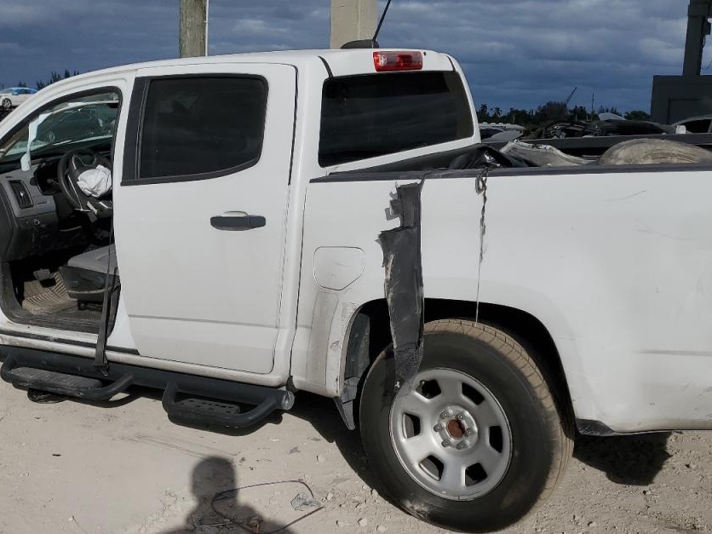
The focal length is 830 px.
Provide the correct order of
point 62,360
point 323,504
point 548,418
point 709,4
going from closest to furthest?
point 548,418 < point 323,504 < point 62,360 < point 709,4

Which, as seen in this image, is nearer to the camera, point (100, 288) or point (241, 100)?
point (241, 100)

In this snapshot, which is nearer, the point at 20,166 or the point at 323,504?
the point at 323,504

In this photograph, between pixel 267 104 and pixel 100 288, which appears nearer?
pixel 267 104

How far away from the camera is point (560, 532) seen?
3.56 m

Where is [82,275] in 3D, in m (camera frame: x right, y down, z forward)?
(-1.65, 0.05, 5.04)

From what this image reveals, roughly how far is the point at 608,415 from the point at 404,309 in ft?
2.91

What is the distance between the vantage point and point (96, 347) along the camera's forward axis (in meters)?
4.44

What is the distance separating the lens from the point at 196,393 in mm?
4238

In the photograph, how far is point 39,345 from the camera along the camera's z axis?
4750mm

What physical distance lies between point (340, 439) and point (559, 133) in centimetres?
973

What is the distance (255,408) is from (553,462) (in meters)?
1.43

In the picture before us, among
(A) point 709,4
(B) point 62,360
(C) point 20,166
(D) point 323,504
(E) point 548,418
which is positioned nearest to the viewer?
(E) point 548,418

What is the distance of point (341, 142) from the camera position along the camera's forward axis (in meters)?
3.94

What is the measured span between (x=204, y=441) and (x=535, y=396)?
206 centimetres

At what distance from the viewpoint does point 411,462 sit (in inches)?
140

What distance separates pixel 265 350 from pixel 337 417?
117cm

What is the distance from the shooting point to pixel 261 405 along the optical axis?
393 centimetres

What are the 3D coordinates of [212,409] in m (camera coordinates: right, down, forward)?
(-0.70, 0.69, 4.08)

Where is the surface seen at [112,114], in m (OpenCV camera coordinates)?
(-1.86, -1.17, 6.40)

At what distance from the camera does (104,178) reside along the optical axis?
5151 mm

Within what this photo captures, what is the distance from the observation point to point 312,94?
378cm

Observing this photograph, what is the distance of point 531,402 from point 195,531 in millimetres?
1553
